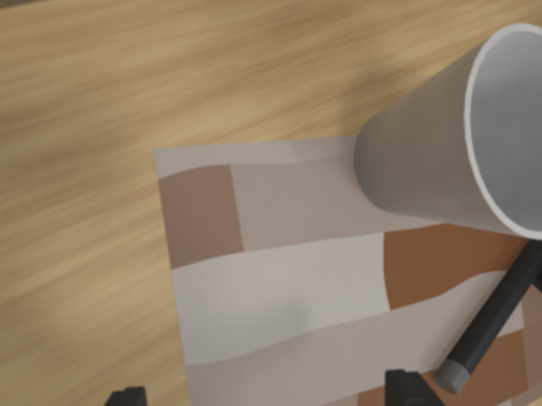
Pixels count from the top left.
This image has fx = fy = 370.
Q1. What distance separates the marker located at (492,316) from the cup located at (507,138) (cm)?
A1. 11.4 cm

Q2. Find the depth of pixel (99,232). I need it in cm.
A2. 15.3 cm

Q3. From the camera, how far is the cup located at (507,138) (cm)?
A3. 20.3 cm

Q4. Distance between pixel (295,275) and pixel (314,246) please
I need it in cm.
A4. 1.9 cm

